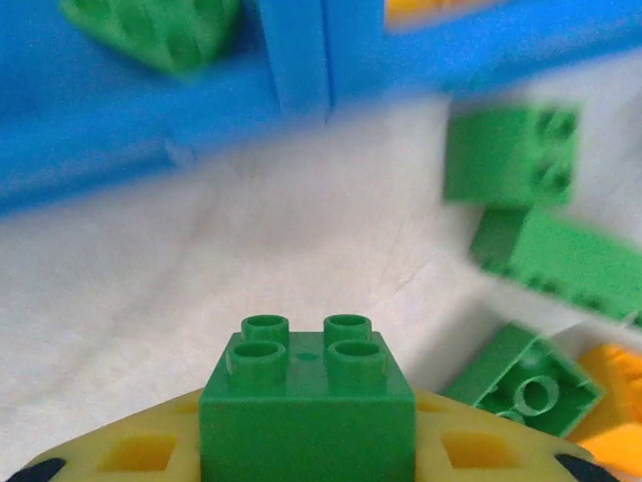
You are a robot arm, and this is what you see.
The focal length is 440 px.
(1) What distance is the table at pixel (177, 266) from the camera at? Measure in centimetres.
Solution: approximately 15.9 centimetres
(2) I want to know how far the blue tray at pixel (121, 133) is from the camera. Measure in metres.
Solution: approximately 0.102 metres
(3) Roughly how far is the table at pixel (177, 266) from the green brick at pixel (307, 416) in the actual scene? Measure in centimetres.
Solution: approximately 10.8 centimetres
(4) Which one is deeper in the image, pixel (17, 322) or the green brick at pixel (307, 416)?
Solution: pixel (17, 322)
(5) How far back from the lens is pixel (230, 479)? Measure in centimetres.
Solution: approximately 6.6 centimetres
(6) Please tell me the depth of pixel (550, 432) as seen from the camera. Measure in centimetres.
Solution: approximately 15.0 centimetres
